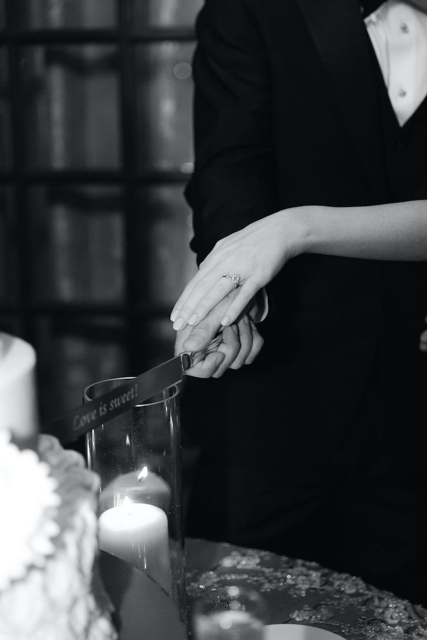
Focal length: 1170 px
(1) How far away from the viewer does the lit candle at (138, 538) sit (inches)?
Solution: Estimated at 48.5 inches.
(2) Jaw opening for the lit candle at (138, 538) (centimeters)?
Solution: About 6.8 centimeters across.
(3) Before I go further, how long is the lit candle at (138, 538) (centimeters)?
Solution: About 10.8 centimeters.
